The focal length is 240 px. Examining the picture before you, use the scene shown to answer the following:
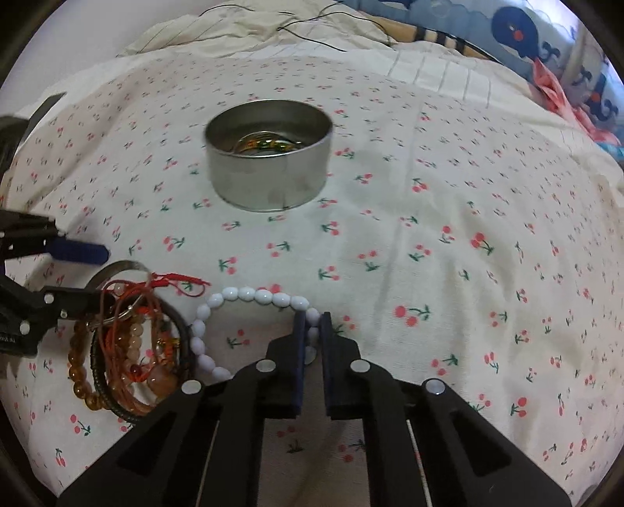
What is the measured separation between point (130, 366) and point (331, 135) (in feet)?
0.654

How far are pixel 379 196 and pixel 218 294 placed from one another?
0.437 ft

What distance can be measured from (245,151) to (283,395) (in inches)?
7.80

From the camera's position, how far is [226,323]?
12.4 cm

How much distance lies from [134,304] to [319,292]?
0.381 feet

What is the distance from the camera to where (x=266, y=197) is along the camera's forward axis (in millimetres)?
159

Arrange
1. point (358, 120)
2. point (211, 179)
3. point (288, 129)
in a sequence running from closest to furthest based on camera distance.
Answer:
1. point (211, 179)
2. point (288, 129)
3. point (358, 120)

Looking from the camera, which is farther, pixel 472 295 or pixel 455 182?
pixel 455 182

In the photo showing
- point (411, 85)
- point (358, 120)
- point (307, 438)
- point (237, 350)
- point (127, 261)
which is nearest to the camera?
point (307, 438)

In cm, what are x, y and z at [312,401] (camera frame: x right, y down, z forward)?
(0.0, 6.7, 10.1)

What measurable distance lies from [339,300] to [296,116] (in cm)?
16.4

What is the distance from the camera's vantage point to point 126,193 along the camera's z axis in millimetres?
173

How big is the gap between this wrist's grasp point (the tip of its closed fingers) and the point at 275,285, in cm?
3.2

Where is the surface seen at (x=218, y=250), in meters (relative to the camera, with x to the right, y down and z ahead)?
(-0.060, -0.007, 0.144)

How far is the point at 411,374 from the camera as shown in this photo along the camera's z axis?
10.3cm

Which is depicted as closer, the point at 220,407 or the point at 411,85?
the point at 220,407

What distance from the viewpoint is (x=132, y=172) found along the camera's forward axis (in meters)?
0.188

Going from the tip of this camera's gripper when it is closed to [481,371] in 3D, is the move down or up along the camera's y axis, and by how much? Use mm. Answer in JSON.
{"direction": "down", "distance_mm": 28}

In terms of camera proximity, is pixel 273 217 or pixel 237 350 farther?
pixel 273 217

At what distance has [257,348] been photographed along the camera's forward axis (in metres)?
0.118

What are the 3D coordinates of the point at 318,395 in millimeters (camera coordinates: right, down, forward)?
(2, 64, 103)

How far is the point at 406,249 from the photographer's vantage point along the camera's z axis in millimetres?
140

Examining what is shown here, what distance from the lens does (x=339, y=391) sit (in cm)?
7.0

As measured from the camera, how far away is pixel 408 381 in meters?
0.101

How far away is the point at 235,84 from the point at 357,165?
0.278 meters

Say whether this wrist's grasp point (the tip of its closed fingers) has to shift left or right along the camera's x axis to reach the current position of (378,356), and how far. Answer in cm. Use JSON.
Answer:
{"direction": "right", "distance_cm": 3.2}

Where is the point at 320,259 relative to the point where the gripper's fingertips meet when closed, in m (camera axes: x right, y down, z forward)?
(0.003, -0.038, 0.013)
